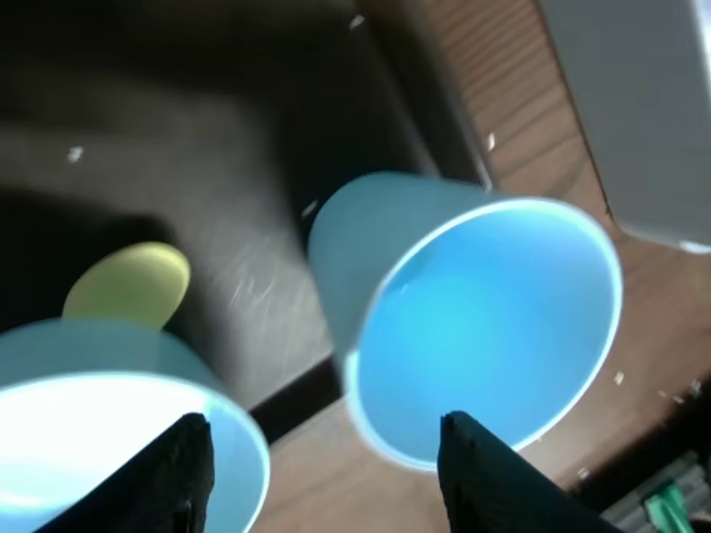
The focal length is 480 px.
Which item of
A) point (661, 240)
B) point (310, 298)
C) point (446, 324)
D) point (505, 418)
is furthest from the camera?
point (661, 240)

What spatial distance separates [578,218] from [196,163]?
119 millimetres

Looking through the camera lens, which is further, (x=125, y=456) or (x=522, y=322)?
(x=125, y=456)

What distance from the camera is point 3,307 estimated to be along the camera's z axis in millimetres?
158

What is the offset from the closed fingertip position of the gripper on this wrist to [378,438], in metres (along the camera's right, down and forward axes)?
(0.013, 0.008, 0.024)

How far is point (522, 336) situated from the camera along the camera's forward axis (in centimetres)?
14.7

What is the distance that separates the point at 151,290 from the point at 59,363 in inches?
1.77

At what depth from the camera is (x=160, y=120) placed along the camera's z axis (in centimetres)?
15.4

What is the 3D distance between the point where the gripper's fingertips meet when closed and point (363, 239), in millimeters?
56

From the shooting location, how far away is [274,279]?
0.187 m

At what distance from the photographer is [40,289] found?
0.160 meters

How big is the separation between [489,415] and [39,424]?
0.158 meters

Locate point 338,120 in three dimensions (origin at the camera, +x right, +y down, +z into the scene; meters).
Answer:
(-0.006, -0.052, 0.173)

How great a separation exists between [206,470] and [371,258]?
2.34 inches

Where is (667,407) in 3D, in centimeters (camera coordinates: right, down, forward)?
(18.9, 8.6, 30.5)

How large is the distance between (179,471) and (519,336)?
0.353 feet

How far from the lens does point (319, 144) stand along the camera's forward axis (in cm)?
17.4

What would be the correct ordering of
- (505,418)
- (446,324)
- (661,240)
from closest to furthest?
(505,418) < (446,324) < (661,240)

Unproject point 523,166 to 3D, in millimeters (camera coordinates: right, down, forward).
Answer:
(70, -42, 207)

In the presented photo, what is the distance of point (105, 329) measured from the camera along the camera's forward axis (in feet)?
0.486

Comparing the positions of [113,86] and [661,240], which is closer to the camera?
[113,86]

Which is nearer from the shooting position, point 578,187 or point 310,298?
point 310,298

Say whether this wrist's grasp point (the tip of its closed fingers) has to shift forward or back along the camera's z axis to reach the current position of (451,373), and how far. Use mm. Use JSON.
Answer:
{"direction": "forward", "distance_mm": 58}

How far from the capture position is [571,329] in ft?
0.450

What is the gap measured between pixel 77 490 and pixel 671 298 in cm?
30.3

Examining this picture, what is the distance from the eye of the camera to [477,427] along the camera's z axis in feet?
0.279

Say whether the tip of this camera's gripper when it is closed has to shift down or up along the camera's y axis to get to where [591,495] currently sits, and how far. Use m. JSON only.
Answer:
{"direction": "down", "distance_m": 0.107}
